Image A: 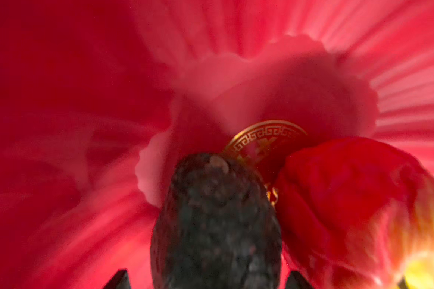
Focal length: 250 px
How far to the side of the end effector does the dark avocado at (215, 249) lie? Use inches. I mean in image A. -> right 0.1 in
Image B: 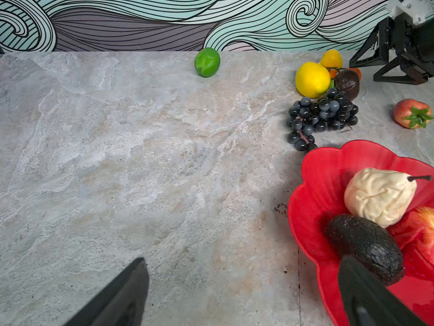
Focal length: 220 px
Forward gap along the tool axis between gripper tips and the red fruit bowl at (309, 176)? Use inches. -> 7.0 in
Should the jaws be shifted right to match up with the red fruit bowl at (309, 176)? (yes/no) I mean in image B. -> yes
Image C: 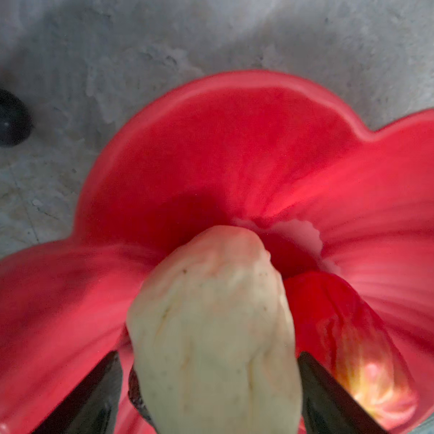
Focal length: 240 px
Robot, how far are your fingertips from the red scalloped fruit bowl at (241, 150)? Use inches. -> 2.9 in
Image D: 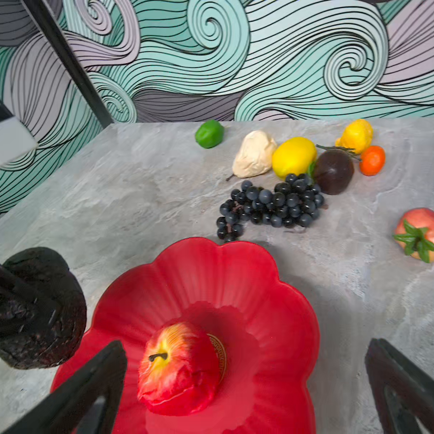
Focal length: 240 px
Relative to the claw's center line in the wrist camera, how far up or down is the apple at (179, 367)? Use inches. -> down 4.3 in
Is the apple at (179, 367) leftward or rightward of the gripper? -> left
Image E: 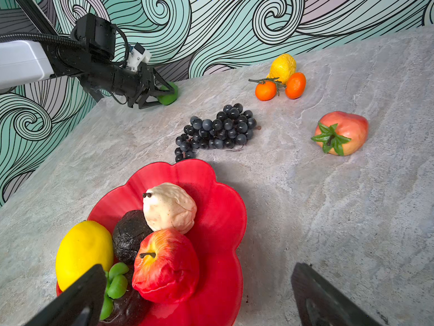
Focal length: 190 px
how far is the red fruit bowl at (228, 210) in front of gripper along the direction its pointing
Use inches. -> 5.0 in
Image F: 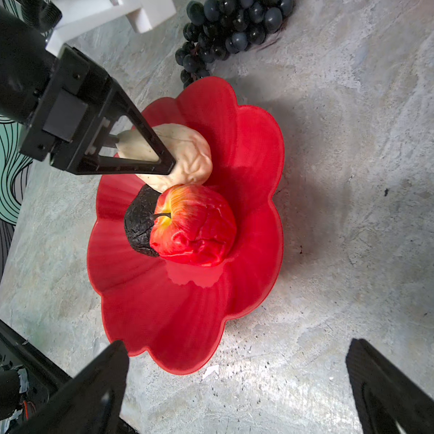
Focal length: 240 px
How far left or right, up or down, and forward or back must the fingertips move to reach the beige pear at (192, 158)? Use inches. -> left 1.5 in; up 1.3 in; forward 6.1 in
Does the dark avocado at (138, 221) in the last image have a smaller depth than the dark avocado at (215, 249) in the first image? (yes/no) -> no
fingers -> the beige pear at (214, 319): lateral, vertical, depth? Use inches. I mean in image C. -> right 0.1 in; up 1.1 in; back 0.3 in
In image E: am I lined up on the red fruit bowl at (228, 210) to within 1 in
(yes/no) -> no
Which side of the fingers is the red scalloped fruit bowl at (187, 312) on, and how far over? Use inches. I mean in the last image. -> left 1.8 in
